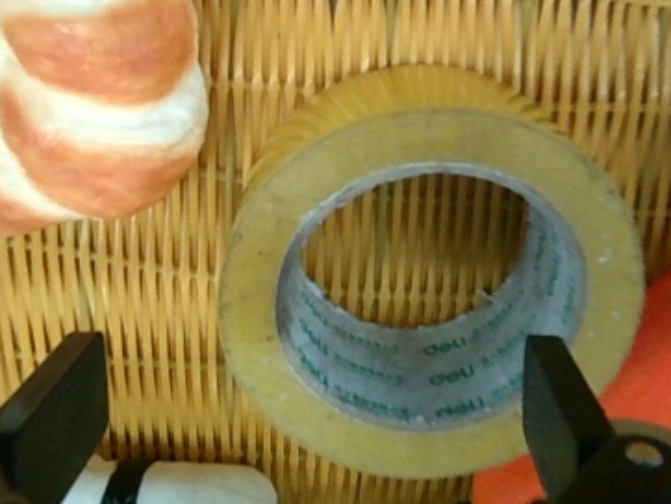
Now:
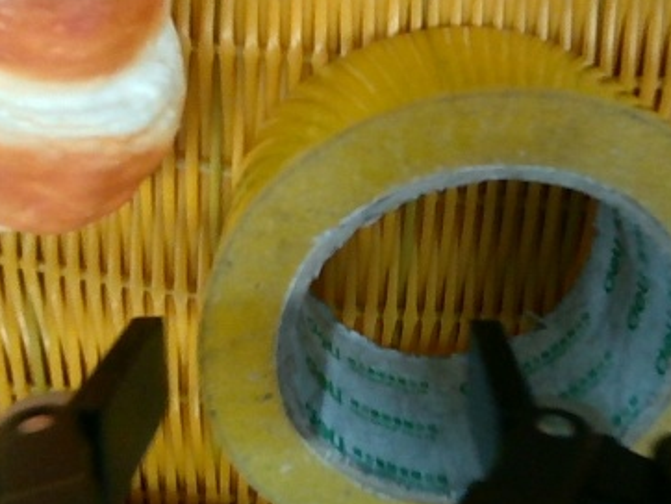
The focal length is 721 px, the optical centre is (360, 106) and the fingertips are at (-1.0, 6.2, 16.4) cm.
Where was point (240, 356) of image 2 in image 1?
[248, 306]
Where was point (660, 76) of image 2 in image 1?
[573, 101]
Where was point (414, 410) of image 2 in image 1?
[385, 365]
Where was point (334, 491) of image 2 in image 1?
[320, 416]
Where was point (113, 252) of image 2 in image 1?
[150, 244]
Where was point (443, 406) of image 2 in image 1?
[409, 363]
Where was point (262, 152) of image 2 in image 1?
[265, 162]
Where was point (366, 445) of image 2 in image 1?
[345, 384]
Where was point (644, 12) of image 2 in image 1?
[557, 52]
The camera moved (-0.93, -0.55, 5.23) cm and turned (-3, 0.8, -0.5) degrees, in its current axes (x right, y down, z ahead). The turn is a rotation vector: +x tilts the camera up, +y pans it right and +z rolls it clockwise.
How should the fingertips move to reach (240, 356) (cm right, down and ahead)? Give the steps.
In image 1: (248, 306)
Lens distortion: small
With the camera's turn undone = (248, 306) rotated by (3, -0.8, 0.5) degrees = (238, 265)
Parallax in y = 265 - 356 = -91 px
Pixels from centre = 265 - 106 = 159 px
Depth = (focal length * move down - pixels from centre * move ahead) / parallax = (721 * (-0.55) - 159 * 5.23) / (-91) = (-396.55 - 831.57) / (-91) = -1228.12 / (-91) = 13.5 cm
Right of the camera = (x - centre x) * depth / focal length = (240 - 360) * 13.5 / 721 = -2.2 cm
Down from the camera = (y - centre y) * depth / focal length = (356 - 106) * 13.5 / 721 = 4.7 cm
Offset = (right, down, depth) - fingertips = (-2.2, 4.7, 13.5) - (-1.0, 6.2, 16.4) = (-1.2, -1.5, -2.9) cm
Would closing now pinch that exact spot? maybe
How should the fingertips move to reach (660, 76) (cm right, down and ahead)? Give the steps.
In image 1: (573, 101)
Lens distortion: small
With the camera's turn undone = (573, 101) rotated by (3, -0.8, 0.5) degrees = (563, 65)
Parallax in x = 563 - 660 = -97 px
Pixels from centre = 563 - 360 = 203 px
Depth = (focal length * move right - pixels from centre * move ahead) / parallax = (721 * (-0.93) - 203 * 5.23) / (-97) = (-670.53 - 1061.69) / (-97) = -1732.22 / (-97) = 17.9 cm
Right of the camera = (x - centre x) * depth / focal length = (660 - 360) * 17.9 / 721 = 7.4 cm
Down from the camera = (y - centre y) * depth / focal length = (76 - 106) * 17.9 / 721 = -0.7 cm
Offset = (right, down, depth) - fingertips = (7.4, -0.7, 17.9) - (-1.0, 6.2, 16.4) = (8.4, -6.9, 1.5) cm
Would closing now pinch that exact spot? no
